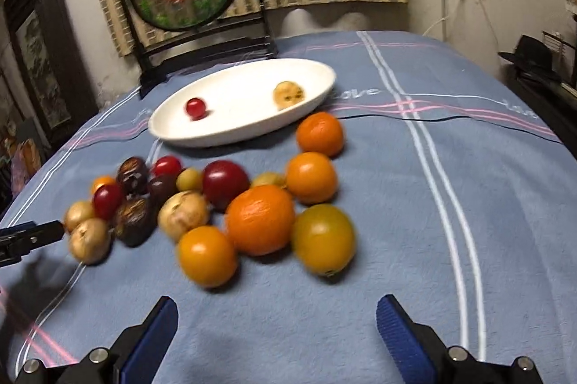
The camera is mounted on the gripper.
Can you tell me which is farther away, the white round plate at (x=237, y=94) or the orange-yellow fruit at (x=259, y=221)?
The white round plate, I'd say.
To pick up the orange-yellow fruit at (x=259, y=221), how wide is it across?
4.3 centimeters, roughly.
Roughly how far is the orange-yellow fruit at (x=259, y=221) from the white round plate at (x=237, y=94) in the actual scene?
About 30.7 centimeters, straight-line.
